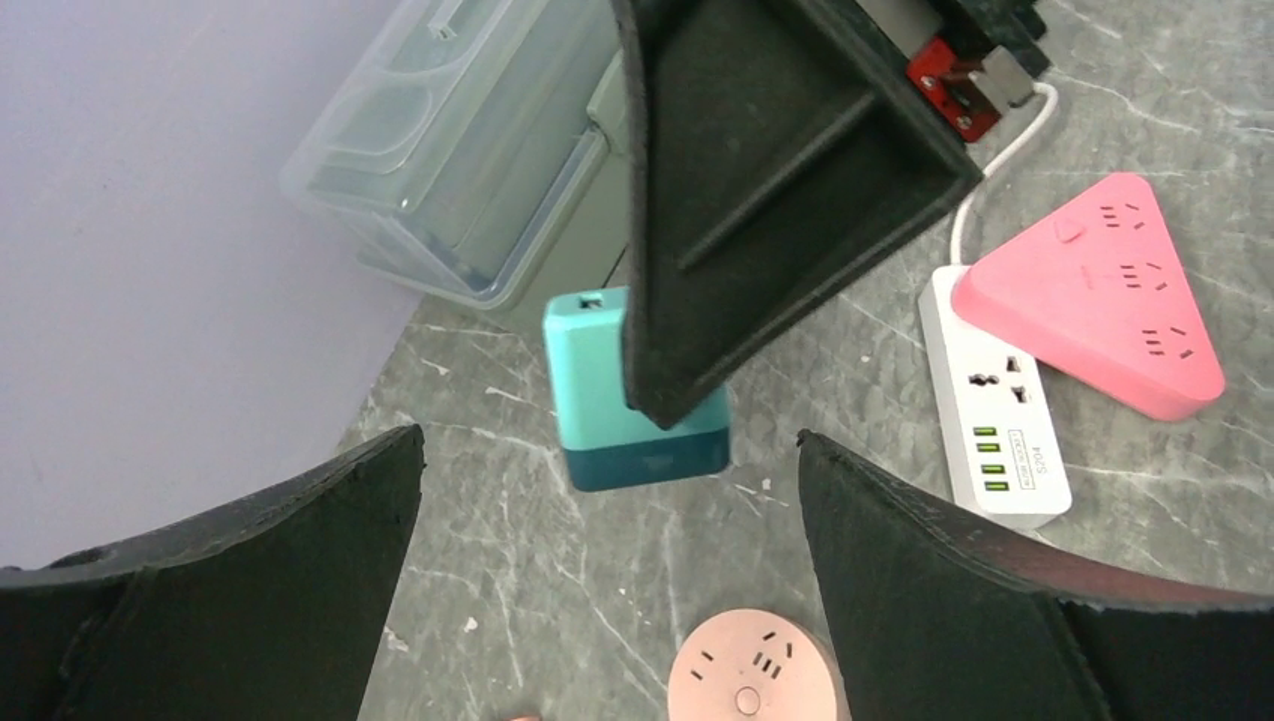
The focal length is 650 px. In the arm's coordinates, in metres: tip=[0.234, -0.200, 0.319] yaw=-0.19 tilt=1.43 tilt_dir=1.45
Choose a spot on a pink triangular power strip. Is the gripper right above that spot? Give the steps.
Pink triangular power strip: pixel (1076, 292)
Going straight down, the gripper lands at: (614, 444)
Error right in the image: about 0.152 m
Error up in the image: about 0.159 m
Image right, in the arm's axes = (cos(yaw), sin(yaw)) = (cos(-0.19), sin(-0.19)) = (0.982, -0.189)
Image up, in the arm's axes = (-sin(yaw), cos(yaw)) = (0.189, 0.982)
Move = error right * image right + error up * image up = 0.152 * (0.982, -0.189) + 0.159 * (0.189, 0.982) = (0.179, 0.127) m
New position = tip + move = (0.234, -0.200) + (0.179, 0.127) = (0.413, -0.073) m
Length of the move = sqrt(0.179^2 + 0.127^2) = 0.219 m
Lined up (within 0.02 m)? 0.219 >= 0.02, so no
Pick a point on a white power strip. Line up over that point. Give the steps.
White power strip: pixel (1010, 487)
Going straight down, the gripper lands at: (614, 444)
Error right in the image: about 0.093 m
Error up in the image: about 0.059 m (measured parallel to the ground, though from here the point appears below the landing spot)
Image right, in the arm's axes = (cos(yaw), sin(yaw)) = (cos(-0.19), sin(-0.19)) = (0.982, -0.189)
Image up, in the arm's axes = (-sin(yaw), cos(yaw)) = (0.189, 0.982)
Move = error right * image right + error up * image up = 0.093 * (0.982, -0.189) + 0.059 * (0.189, 0.982) = (0.102, 0.040) m
New position = tip + move = (0.234, -0.200) + (0.102, 0.040) = (0.336, -0.160) m
Length of the move = sqrt(0.102^2 + 0.040^2) = 0.110 m
Lined up already (within 0.02 m)? 0.110 >= 0.02, so no
